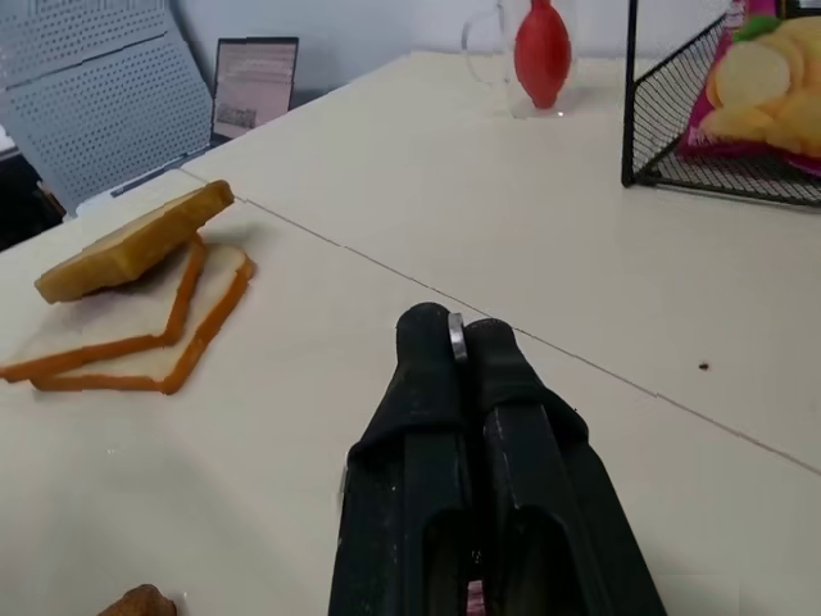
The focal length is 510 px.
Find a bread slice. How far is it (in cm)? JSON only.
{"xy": [130, 250], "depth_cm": 29.9}
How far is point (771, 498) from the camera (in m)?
0.168
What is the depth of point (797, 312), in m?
0.223
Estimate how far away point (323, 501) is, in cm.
20.4
